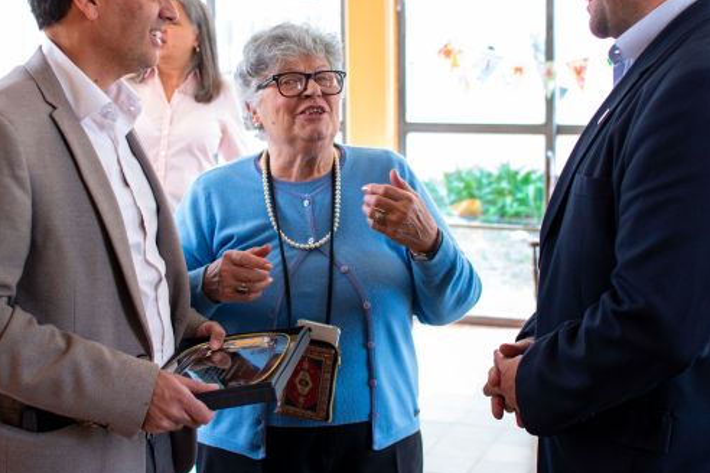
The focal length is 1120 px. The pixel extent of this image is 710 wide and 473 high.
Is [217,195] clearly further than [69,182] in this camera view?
Yes

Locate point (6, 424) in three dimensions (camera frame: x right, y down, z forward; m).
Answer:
(-0.56, 0.30, 1.80)

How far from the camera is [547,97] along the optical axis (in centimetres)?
702

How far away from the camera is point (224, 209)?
2.45 meters

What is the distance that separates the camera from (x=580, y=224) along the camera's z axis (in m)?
1.80

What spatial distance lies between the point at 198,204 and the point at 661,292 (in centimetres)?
119

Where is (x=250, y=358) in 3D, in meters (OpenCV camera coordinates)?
(-0.19, 0.22, 2.01)

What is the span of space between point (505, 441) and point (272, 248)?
2796 millimetres

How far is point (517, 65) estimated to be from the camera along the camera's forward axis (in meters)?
7.09

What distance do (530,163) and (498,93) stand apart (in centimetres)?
49

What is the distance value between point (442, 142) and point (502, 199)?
0.55 metres

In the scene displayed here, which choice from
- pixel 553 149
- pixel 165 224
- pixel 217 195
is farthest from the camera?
pixel 553 149

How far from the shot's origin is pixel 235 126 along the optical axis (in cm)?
419

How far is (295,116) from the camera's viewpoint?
238cm

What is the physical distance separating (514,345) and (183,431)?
0.64 m

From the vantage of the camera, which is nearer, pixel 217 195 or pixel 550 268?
pixel 550 268

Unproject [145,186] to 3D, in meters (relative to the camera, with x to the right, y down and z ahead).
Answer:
(-0.38, -0.09, 2.01)

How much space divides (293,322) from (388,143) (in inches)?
198

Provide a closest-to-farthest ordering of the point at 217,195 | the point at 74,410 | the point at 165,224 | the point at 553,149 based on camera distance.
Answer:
the point at 74,410 < the point at 165,224 < the point at 217,195 < the point at 553,149

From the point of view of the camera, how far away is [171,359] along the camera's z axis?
6.66 ft

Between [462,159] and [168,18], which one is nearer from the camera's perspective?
[168,18]

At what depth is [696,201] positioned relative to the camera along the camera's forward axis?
1607 millimetres

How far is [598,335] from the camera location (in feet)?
5.56
